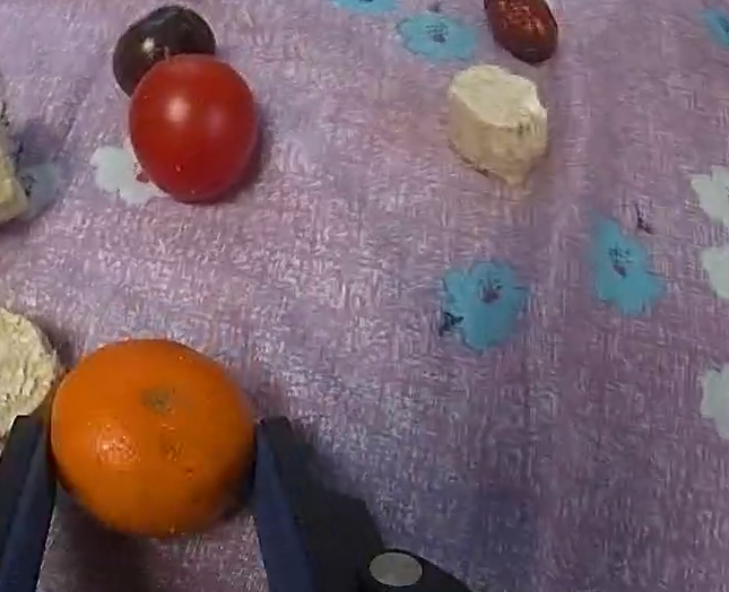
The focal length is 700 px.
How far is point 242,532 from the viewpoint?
0.121 meters

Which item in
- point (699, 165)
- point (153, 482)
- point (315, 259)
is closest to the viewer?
point (153, 482)

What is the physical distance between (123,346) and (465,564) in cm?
7.4

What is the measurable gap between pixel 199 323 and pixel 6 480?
0.191 ft

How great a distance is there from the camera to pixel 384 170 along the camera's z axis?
6.52 inches

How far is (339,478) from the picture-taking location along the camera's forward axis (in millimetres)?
127

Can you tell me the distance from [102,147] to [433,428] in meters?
0.105

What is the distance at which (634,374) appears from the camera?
0.476 feet

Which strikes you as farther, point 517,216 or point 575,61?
point 575,61

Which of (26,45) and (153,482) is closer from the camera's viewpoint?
(153,482)

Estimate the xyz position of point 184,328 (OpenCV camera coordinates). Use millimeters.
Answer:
(-37, 7, 140)

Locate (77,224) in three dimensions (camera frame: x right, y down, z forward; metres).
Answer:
(-0.066, -0.017, 0.150)

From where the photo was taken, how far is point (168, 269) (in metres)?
0.146

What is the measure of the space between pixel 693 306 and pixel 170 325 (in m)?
0.122

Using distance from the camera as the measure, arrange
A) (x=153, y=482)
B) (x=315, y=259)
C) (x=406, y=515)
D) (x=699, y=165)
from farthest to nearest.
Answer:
(x=699, y=165) → (x=315, y=259) → (x=406, y=515) → (x=153, y=482)

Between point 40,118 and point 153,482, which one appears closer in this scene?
point 153,482

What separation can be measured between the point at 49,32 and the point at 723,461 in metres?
0.216

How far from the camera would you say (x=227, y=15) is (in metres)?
0.191

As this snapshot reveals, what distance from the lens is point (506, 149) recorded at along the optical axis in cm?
15.8

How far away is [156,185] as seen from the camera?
15.7 centimetres

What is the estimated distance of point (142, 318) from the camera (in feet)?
0.460

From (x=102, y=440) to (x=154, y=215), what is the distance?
0.067m

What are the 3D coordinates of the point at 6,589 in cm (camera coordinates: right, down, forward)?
(-4.1, 3.7, 7.2)
